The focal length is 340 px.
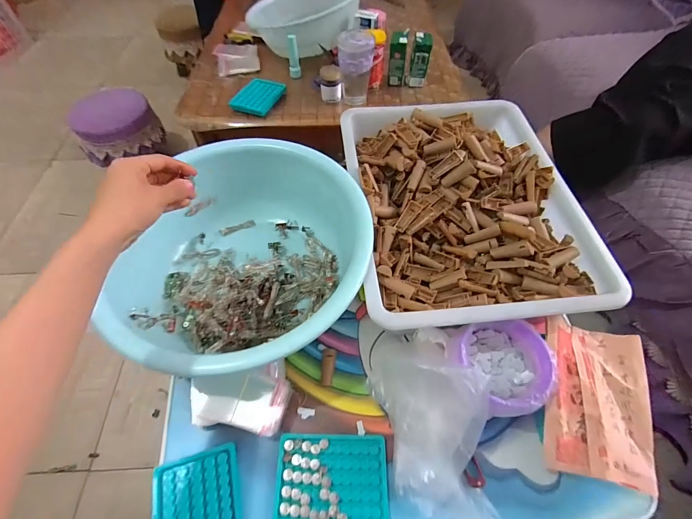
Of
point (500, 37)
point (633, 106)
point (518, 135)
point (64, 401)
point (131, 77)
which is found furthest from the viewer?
point (131, 77)

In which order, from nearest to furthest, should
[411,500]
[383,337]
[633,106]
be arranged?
1. [411,500]
2. [383,337]
3. [633,106]

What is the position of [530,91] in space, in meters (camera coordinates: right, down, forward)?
(0.681, -0.621, 1.251)

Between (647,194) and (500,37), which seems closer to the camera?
(647,194)

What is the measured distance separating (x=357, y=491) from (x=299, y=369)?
16.2cm

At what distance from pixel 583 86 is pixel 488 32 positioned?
2.458 ft

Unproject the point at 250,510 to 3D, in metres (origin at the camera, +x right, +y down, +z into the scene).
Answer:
(-0.110, 0.288, 0.388)

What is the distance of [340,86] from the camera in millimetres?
831

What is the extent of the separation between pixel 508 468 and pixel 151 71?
237.2 cm

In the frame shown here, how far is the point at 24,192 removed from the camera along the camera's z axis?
4.735 feet

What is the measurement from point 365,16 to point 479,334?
795 millimetres

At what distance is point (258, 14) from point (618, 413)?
1.114 meters

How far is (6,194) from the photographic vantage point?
1.395 meters

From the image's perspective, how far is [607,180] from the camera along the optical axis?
0.841 metres

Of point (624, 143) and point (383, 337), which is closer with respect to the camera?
point (383, 337)

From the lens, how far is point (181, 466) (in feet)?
1.363

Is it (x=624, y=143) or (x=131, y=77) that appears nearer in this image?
(x=624, y=143)

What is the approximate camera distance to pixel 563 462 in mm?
374

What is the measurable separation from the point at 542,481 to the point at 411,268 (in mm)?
303

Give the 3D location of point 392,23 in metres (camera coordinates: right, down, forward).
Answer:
(0.150, -0.757, 1.086)

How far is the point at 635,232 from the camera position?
2.623ft

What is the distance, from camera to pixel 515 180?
0.523 meters

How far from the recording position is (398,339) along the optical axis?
1.660 ft
